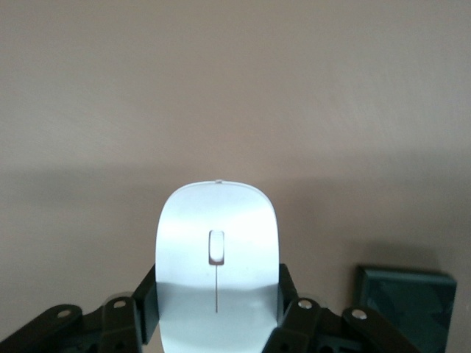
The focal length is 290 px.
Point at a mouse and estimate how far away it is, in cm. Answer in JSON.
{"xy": [218, 254], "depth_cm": 12.4}
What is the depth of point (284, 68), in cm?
21.1
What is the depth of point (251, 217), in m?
0.124
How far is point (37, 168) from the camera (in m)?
0.223
